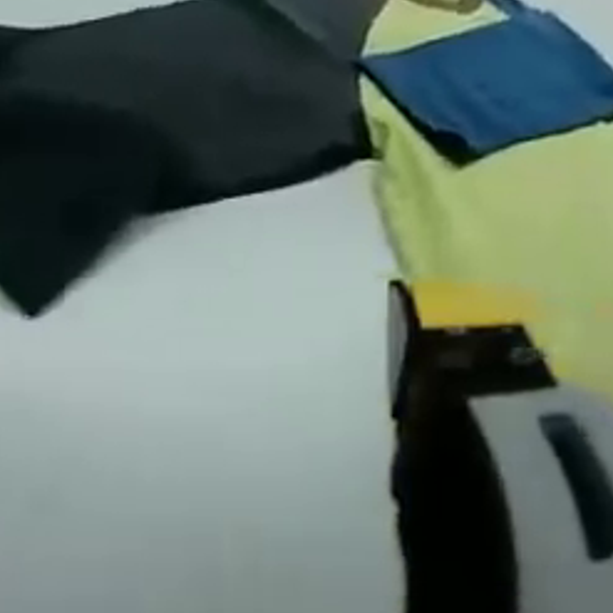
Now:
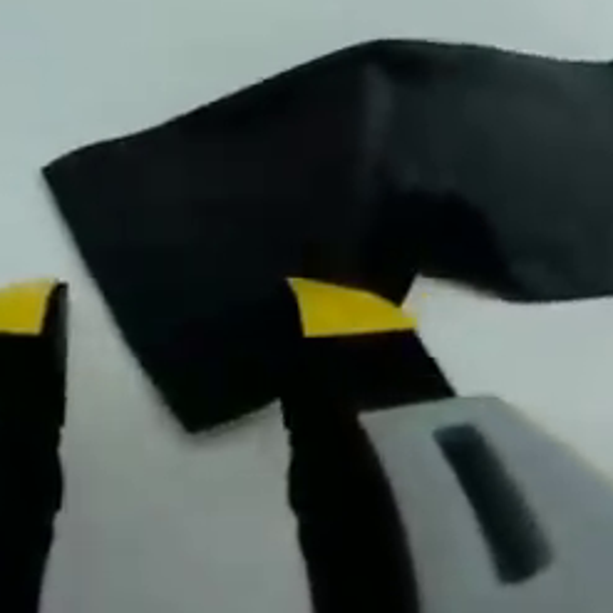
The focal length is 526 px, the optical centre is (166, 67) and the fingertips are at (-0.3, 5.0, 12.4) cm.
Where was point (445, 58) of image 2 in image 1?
[27, 39]
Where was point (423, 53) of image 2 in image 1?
[7, 39]
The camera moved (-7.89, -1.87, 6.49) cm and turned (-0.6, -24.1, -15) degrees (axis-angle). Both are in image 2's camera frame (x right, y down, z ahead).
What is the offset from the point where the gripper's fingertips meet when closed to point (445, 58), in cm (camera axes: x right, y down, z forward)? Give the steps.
Match in image 1: (27, 39)
Lens distortion: too large to triangulate
Depth by eye ≈ 19.6 cm
Right of the camera ≈ 11.6 cm
Down from the camera ≈ -0.4 cm
Offset = (right, down, depth) − fingertips = (11.6, -0.4, 19.6) − (-0.3, 5.0, 12.4) = (11.9, -5.4, 7.2) cm
Would closing now pinch that exact spot? no
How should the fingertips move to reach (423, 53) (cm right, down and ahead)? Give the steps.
Match in image 1: (7, 39)
Lens distortion: too large to triangulate
Depth by eye ≈ 19.3 cm
Right of the camera ≈ 10.3 cm
Down from the camera ≈ -0.6 cm
Offset = (right, down, depth) − fingertips = (10.3, -0.6, 19.3) − (-0.3, 5.0, 12.4) = (10.6, -5.6, 6.9) cm
Would closing now pinch that exact spot? no
